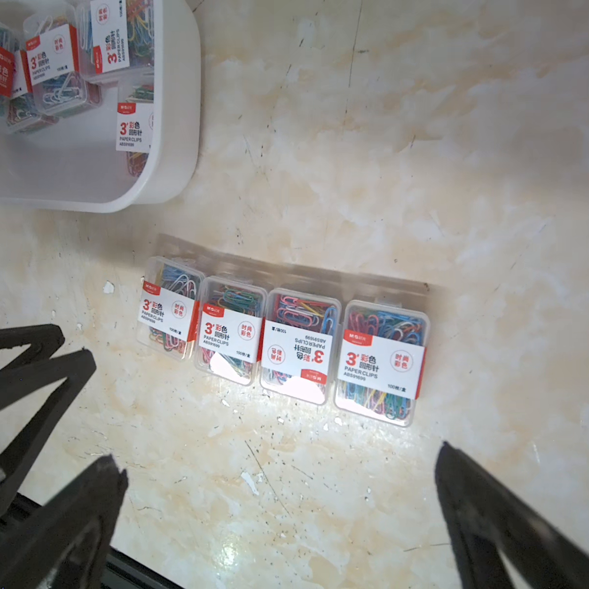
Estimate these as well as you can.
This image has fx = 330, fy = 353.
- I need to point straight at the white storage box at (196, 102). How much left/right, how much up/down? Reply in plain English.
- 0.062 meters to the left and 0.091 meters up to line up with the white storage box at (196, 102).
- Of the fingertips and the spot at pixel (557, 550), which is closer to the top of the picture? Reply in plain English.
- The fingertips are nearer the top of the picture than the spot at pixel (557, 550).
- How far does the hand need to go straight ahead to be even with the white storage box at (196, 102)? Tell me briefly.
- Something like 0.208 meters.
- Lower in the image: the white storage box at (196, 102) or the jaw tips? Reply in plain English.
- In the image, the jaw tips appear lower than the white storage box at (196, 102).
